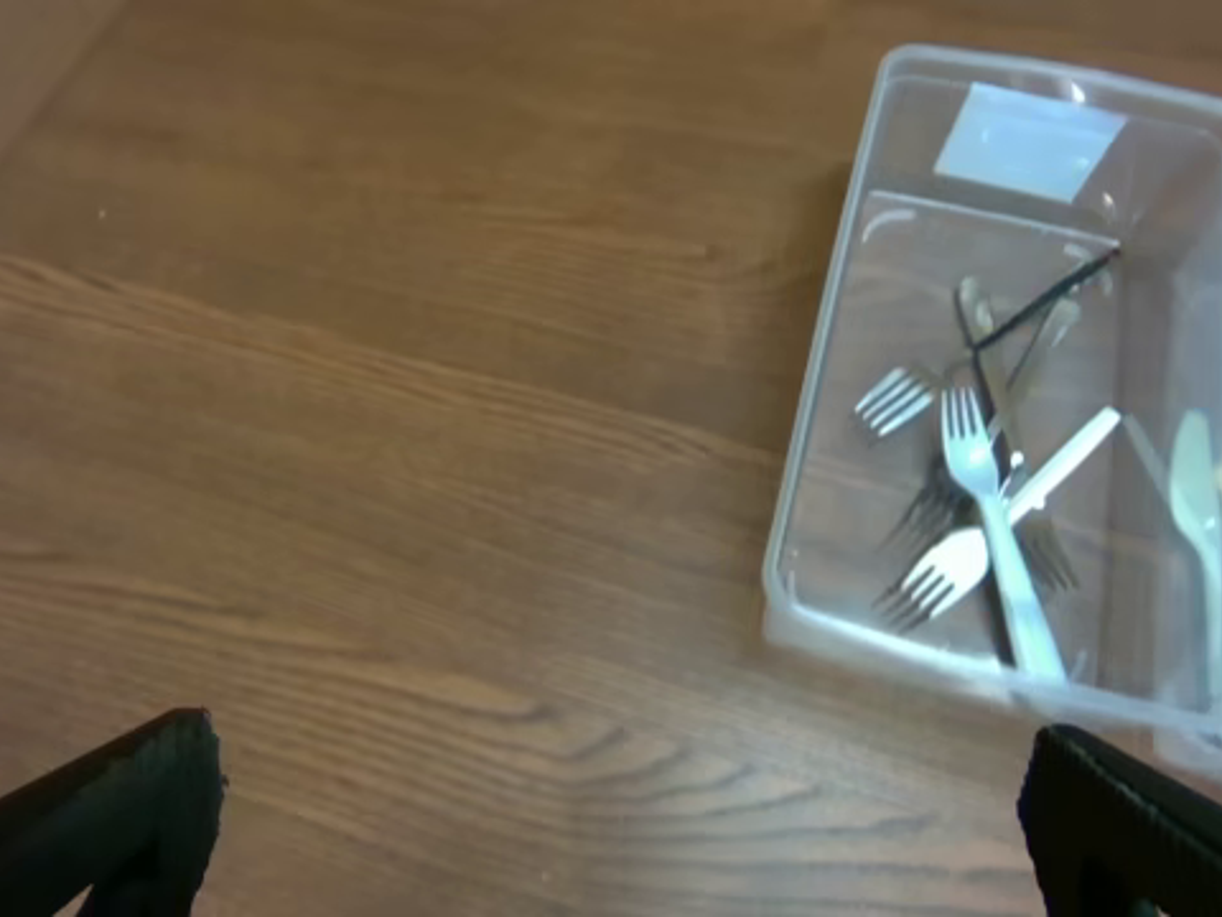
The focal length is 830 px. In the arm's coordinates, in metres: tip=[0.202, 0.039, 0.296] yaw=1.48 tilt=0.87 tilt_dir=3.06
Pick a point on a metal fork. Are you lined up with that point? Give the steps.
Metal fork: pixel (966, 444)
Going straight down, the gripper lands at: (627, 808)
Gap right in the picture ≈ 0.171 m
Gap up in the picture ≈ 0.173 m
Picture right, in the arm's axes = (cos(yaw), sin(yaw)) = (cos(1.48), sin(1.48)) = (0.091, 0.996)
Picture up, in the arm's axes = (-sin(yaw), cos(yaw)) = (-0.996, 0.091)
Move = gap right × picture right + gap up × picture up = 0.171 × (0.091, 0.996) + 0.173 × (-0.996, 0.091) = (-0.157, 0.186) m
Target = tip + move = (0.202, 0.039) + (-0.157, 0.186) = (0.045, 0.225) m
Length of the move = √((-0.157)² + 0.186²) = 0.243 m
Lined up (within 0.02 m)? 0.243 ≥ 0.02, so no
